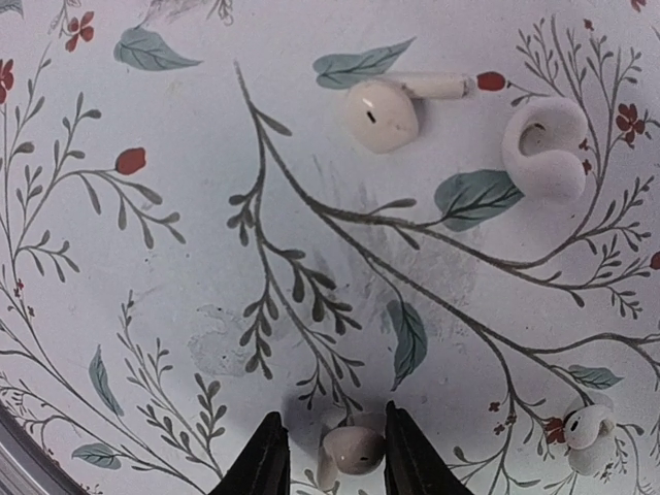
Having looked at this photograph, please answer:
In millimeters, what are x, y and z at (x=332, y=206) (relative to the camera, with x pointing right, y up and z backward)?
(0, 9, -86)

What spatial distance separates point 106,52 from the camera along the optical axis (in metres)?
0.082

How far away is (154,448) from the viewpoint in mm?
104

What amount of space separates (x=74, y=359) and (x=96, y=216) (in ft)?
0.184

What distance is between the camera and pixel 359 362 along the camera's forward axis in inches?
3.65

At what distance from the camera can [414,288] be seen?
3.48 inches

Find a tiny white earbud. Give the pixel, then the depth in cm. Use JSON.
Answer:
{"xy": [354, 452], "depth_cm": 9.0}

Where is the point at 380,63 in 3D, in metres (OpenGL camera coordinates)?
(0.012, 0.045, -0.079)

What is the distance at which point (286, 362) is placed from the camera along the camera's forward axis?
0.308ft

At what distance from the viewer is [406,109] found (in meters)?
0.070

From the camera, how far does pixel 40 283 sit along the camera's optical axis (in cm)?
9.6

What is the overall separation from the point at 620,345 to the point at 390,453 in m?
0.084

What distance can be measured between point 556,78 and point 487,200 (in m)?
0.042

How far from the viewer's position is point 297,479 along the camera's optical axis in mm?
102

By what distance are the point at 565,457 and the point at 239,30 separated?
7.02 inches
